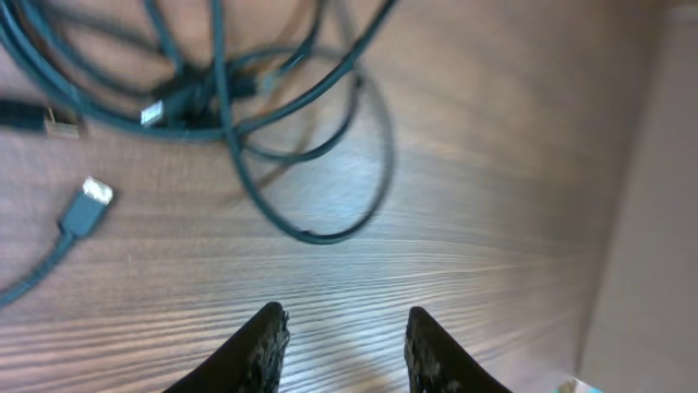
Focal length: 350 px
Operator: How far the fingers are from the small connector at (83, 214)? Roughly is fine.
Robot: The fingertips are 15 centimetres from the small connector at (83, 214).
